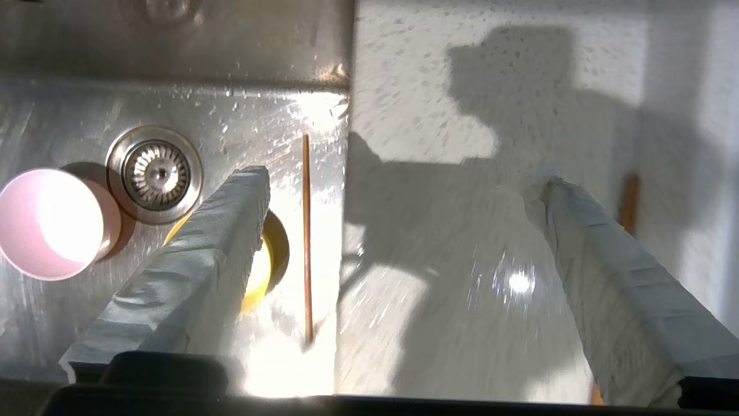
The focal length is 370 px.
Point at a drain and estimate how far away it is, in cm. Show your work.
Location: (155, 168)
Edges: (154, 126), (154, 223)
Apparent span = 223 - 126 = 97 px
Real span ~ 12.1 cm
Distance from the camera = focal length * real span / apparent span = 370 * 12.1 / 97 = 46.2 cm
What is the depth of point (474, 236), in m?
0.214
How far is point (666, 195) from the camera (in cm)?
19.4
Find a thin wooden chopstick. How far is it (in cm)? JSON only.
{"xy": [306, 156], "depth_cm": 43.6}
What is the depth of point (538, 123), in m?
0.212
